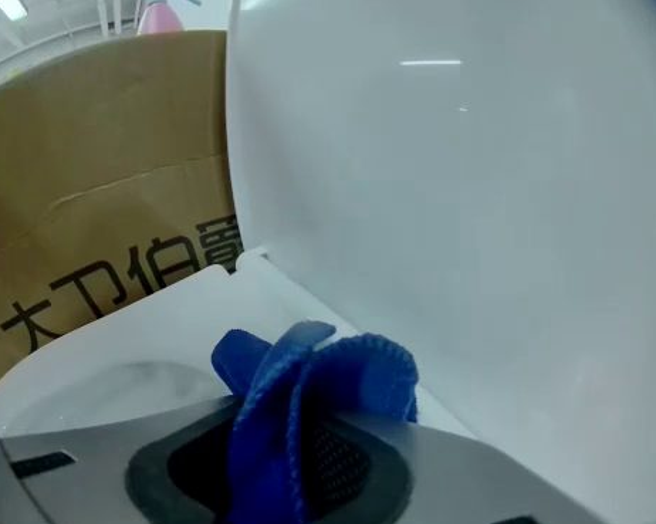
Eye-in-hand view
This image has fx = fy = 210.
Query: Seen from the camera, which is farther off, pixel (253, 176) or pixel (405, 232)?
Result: pixel (253, 176)
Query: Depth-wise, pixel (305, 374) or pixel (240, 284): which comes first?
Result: pixel (305, 374)
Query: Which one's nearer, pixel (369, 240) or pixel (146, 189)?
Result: pixel (369, 240)
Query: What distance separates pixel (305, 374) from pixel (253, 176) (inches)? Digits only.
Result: 6.0
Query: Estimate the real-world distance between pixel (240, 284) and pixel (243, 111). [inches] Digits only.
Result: 5.7
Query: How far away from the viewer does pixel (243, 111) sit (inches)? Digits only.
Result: 5.8
